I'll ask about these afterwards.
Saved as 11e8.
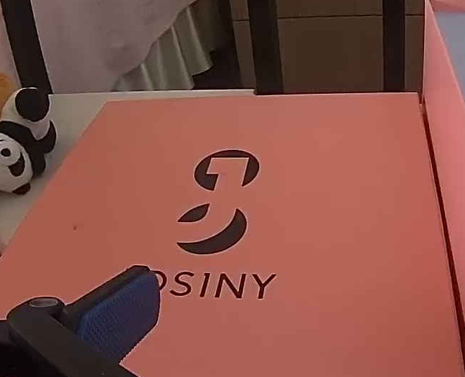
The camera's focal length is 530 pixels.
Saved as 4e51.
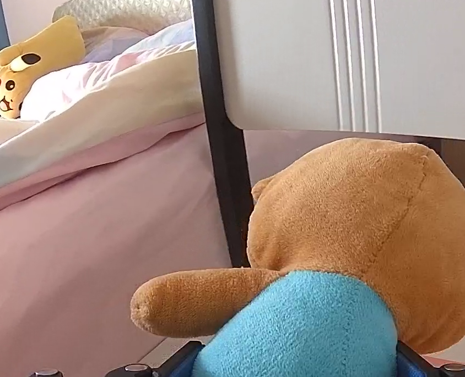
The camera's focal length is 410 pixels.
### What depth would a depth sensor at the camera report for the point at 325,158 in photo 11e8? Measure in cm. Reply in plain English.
Approximately 39.7 cm.

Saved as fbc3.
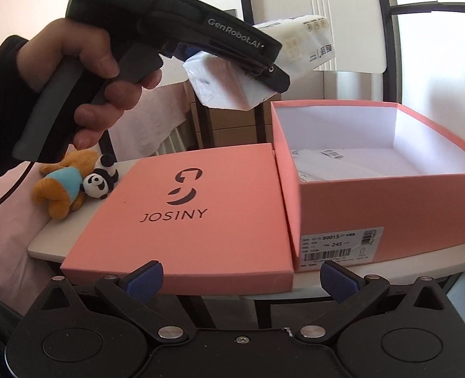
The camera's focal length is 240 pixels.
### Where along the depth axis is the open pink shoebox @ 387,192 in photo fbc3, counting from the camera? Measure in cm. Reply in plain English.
The camera is 19.0 cm from the open pink shoebox @ 387,192 in photo fbc3.

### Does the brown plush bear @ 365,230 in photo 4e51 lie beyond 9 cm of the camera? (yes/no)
yes

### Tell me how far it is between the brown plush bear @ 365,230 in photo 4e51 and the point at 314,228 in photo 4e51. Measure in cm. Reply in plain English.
The distance is about 1.9 cm.

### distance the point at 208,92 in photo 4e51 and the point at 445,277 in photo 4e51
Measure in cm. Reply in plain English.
Around 33.3 cm.

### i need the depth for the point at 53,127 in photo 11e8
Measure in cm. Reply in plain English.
I'd estimate 53.1 cm.

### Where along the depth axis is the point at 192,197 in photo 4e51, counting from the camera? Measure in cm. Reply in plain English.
44.0 cm.

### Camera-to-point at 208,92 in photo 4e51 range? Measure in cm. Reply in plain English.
About 42.3 cm.

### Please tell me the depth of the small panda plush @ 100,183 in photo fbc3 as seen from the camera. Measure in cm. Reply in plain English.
Around 45.1 cm.

